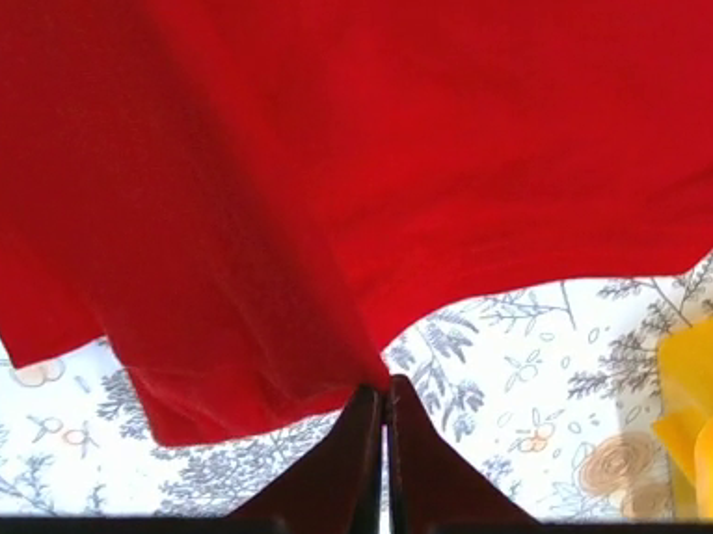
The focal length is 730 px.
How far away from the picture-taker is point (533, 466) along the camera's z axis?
1.025ft

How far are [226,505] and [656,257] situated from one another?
184 mm

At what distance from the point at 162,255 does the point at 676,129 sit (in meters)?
0.160

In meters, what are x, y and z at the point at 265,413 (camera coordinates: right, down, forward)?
(-0.027, 0.044, 0.219)

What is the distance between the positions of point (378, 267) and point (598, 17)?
9.7 centimetres

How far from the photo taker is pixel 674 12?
0.208 m

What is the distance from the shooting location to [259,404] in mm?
218

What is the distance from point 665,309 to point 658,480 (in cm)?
10.9

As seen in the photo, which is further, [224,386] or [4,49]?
[224,386]

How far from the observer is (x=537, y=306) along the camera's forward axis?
0.262 m

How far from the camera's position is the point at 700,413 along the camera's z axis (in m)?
0.258

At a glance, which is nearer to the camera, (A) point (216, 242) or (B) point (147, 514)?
(A) point (216, 242)

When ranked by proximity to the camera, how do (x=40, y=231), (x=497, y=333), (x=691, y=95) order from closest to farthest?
1. (x=40, y=231)
2. (x=691, y=95)
3. (x=497, y=333)

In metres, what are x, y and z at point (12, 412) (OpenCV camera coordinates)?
(-0.110, 0.046, 0.236)

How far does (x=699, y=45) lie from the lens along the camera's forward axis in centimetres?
21.4

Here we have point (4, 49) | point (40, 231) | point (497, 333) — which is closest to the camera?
point (4, 49)

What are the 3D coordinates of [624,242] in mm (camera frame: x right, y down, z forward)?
(90, -8, 242)

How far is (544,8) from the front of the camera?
0.657 ft

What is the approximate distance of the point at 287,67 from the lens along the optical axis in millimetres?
194

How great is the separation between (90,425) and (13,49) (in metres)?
0.129

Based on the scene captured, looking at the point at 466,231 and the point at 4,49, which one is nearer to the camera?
the point at 4,49

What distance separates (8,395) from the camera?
0.762 feet

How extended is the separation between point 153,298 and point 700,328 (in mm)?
207
